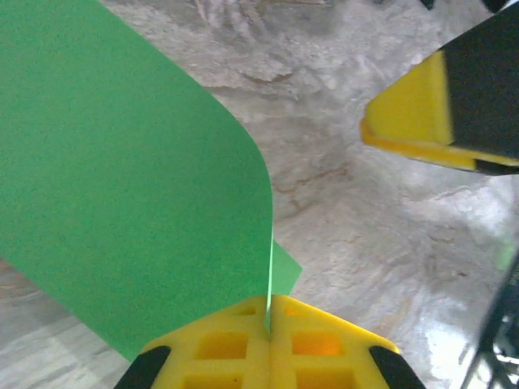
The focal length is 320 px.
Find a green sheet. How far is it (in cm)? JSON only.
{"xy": [135, 196], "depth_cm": 15.6}
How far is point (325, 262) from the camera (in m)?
0.211
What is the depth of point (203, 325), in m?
0.072
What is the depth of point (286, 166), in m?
0.209
